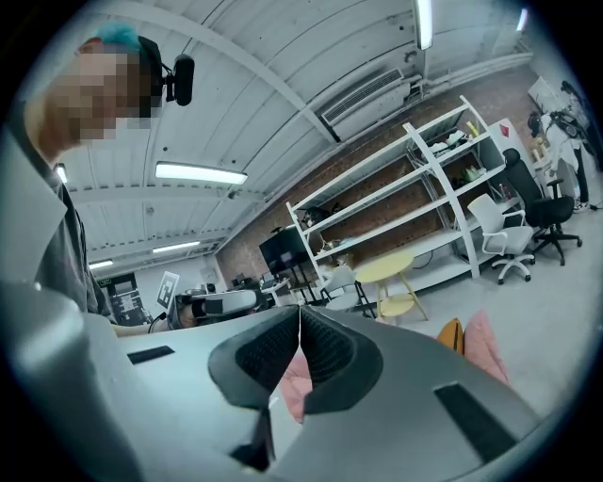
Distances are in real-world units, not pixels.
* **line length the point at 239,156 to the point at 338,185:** 1.58 m
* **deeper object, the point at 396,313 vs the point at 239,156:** the point at 239,156
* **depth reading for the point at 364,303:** 1.91 m
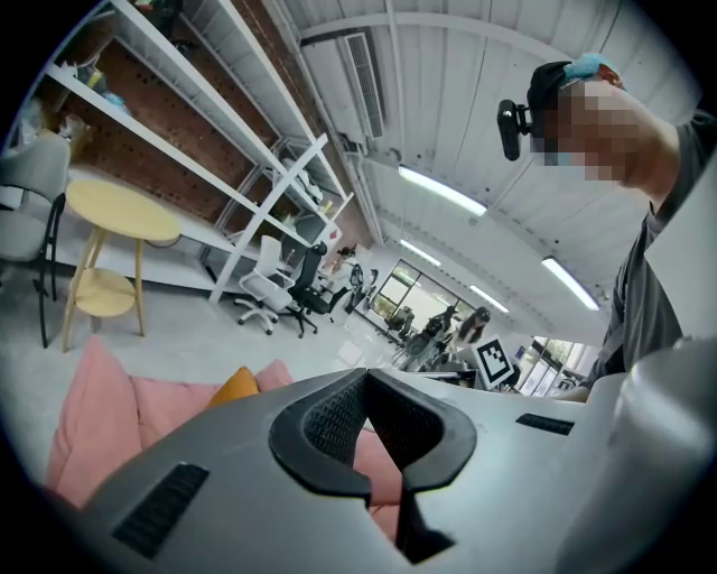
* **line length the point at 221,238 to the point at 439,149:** 2.63 m
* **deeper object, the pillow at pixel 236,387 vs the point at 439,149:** the point at 439,149
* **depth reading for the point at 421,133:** 1.59 m
